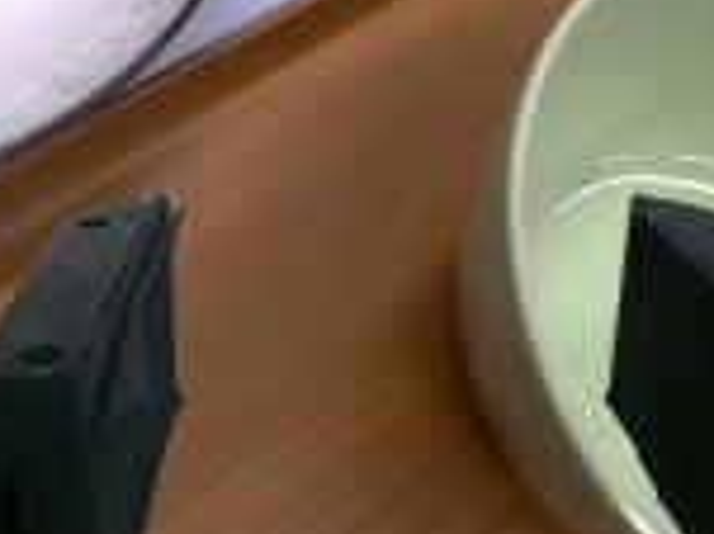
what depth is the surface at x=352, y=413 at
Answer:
20.2 cm.
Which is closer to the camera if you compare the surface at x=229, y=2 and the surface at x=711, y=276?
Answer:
The surface at x=711, y=276.
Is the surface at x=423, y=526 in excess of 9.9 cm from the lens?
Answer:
Yes.
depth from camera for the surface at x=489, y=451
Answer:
20.8 cm.
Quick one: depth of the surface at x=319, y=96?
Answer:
21.9 cm.
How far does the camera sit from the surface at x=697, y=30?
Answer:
19.5 cm.
